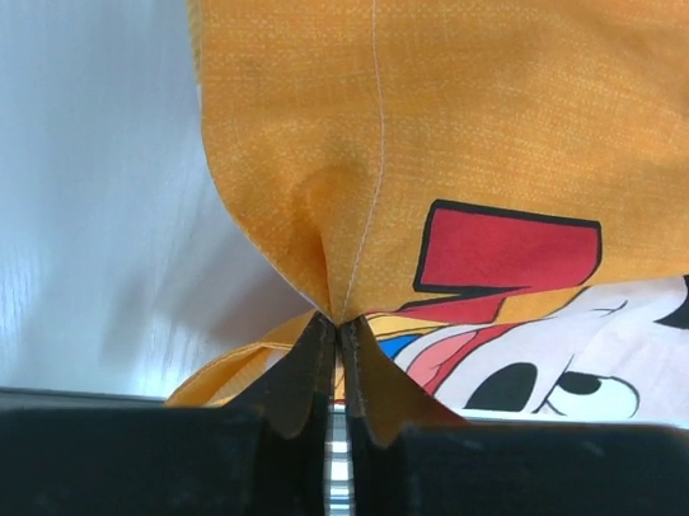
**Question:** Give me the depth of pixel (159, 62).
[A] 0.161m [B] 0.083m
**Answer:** [A] 0.161m

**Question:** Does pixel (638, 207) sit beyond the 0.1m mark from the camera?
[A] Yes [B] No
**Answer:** [A] Yes

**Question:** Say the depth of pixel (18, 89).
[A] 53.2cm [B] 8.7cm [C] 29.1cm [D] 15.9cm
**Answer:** [D] 15.9cm

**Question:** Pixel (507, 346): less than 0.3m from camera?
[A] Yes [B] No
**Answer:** [A] Yes

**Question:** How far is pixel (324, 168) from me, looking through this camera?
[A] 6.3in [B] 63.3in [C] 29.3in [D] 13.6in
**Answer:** [A] 6.3in

